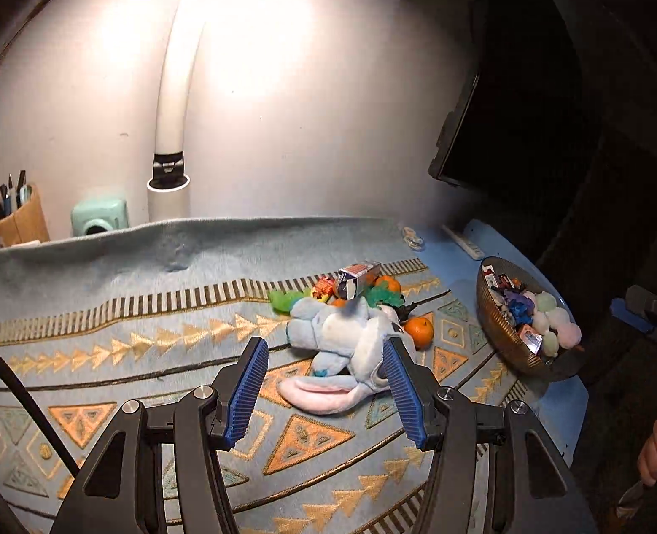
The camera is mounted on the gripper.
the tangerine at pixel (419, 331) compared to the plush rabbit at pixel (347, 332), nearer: The plush rabbit.
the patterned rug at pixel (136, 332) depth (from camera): 187 millimetres.
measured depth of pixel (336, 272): 365 millimetres.
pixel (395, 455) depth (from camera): 187 millimetres.
